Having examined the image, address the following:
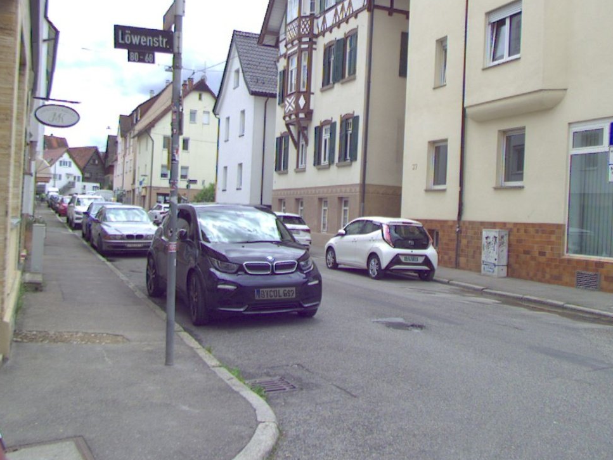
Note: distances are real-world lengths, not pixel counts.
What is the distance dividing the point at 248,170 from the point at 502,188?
2008cm

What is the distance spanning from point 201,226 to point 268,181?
85.4 feet

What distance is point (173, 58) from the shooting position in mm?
5623

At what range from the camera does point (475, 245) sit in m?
17.3

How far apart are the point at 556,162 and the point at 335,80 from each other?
40.7 feet

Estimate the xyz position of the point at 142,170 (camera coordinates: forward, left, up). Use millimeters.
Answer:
(67872, 17912, 6182)

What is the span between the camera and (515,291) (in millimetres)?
13224

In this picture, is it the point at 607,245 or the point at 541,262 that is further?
the point at 541,262

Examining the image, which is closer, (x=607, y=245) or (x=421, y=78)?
(x=607, y=245)

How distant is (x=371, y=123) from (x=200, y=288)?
16.5 metres

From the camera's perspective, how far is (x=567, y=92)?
1449 centimetres

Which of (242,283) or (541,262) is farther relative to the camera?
(541,262)

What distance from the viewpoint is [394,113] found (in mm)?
23817

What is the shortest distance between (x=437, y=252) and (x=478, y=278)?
355 centimetres

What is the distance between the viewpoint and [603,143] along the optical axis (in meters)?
13.7

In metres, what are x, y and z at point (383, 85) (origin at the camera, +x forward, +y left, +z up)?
(23.58, -2.86, 5.19)

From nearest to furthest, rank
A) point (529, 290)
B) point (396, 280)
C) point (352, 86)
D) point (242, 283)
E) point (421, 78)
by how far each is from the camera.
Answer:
point (242, 283) → point (529, 290) → point (396, 280) → point (421, 78) → point (352, 86)

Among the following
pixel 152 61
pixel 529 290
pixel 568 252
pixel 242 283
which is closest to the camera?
pixel 152 61

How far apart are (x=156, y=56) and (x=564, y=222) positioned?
11541 millimetres

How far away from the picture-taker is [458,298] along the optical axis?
11802 millimetres

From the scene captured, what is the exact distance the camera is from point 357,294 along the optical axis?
11318 millimetres

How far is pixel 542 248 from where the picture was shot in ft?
49.5

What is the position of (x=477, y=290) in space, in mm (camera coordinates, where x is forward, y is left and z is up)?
(13831, -3667, -1245)
